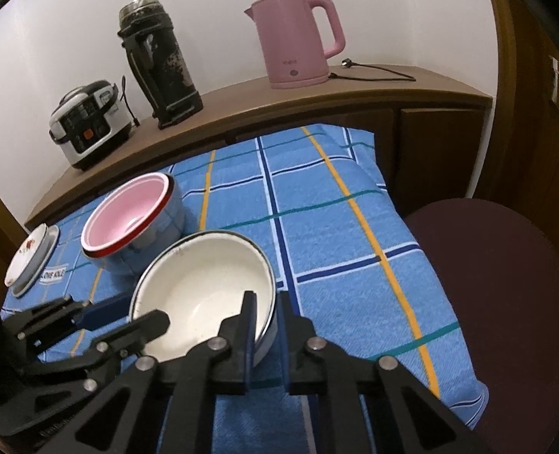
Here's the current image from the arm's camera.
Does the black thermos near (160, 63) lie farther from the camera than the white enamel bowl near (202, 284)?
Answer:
Yes
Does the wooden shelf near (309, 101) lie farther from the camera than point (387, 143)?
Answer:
No
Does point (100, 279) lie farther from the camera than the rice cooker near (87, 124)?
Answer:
No
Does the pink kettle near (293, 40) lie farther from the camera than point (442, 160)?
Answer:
No
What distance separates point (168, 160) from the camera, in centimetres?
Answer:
~40.9 centimetres
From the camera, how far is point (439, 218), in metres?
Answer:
~0.346 metres
